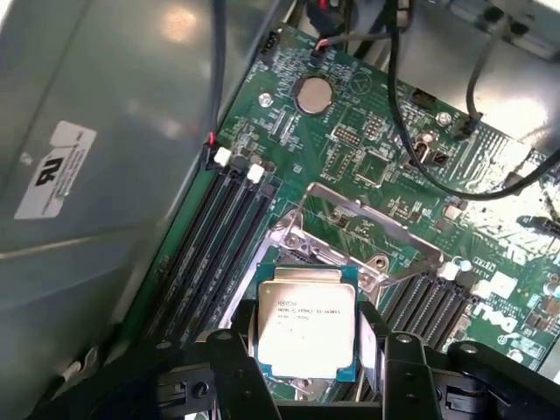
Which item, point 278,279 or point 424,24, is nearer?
point 278,279

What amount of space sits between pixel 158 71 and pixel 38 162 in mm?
53

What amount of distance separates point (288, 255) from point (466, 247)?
0.102m

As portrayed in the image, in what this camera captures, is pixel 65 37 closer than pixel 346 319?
Yes

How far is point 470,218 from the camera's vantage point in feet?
0.635

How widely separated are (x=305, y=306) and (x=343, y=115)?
0.372 ft

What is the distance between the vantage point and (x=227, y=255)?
20.5 cm

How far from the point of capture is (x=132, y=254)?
183 millimetres

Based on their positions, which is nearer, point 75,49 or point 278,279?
point 75,49

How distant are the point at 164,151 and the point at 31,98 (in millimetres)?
80

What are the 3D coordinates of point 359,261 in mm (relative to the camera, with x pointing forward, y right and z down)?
(183, 42, 25)

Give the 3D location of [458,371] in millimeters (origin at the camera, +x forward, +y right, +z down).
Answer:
(97, 51, 45)

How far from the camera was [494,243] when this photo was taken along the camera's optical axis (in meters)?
0.193

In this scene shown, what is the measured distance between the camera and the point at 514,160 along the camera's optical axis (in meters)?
0.190

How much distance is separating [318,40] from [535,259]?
17.0 centimetres

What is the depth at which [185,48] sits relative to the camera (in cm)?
13.0

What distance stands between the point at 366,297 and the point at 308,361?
73 millimetres

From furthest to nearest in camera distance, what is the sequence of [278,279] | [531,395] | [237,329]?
[278,279]
[237,329]
[531,395]

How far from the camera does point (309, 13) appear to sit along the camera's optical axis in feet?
0.571

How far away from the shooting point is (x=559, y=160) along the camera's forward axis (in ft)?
0.571

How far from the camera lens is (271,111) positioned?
200 mm

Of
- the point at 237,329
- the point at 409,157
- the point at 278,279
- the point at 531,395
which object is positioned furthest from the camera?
the point at 409,157

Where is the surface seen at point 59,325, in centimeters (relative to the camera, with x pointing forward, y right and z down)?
(14.9, -9.7, 4.9)
